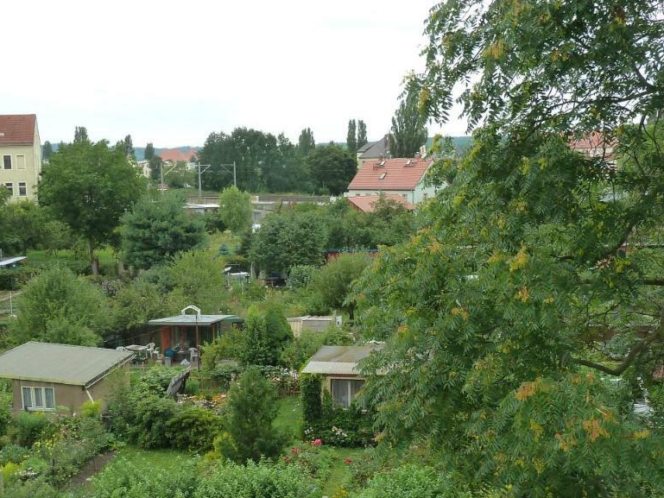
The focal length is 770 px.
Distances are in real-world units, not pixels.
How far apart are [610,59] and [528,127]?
1023 millimetres

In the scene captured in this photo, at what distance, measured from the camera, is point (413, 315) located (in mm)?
7775

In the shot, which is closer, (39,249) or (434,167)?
(434,167)

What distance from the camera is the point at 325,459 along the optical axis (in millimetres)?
18119

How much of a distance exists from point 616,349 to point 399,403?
10.5 ft

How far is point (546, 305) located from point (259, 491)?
5.71 metres

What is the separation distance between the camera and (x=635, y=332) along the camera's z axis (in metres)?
9.75

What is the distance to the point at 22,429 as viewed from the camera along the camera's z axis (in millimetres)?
18981

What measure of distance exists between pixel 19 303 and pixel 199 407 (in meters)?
11.7

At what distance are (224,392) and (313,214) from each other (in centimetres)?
2549

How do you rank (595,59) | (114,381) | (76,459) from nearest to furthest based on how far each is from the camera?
1. (595,59)
2. (76,459)
3. (114,381)

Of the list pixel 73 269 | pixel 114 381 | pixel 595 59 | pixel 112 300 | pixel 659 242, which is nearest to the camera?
pixel 595 59

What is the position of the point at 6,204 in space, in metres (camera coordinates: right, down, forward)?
(-23.72, -3.28, 54.88)

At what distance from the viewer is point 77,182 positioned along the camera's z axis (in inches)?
1893

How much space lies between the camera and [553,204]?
7718 mm

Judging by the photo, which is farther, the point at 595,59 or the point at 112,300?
the point at 112,300

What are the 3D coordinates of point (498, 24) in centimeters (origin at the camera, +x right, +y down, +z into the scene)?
(161, -217, 769)

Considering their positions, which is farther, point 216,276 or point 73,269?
point 73,269

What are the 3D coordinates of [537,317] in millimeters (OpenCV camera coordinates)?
(1849, 621, 7082)

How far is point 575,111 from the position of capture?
8215 mm

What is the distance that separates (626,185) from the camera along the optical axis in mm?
8471

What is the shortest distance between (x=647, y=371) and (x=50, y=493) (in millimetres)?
8762

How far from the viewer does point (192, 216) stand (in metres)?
45.1
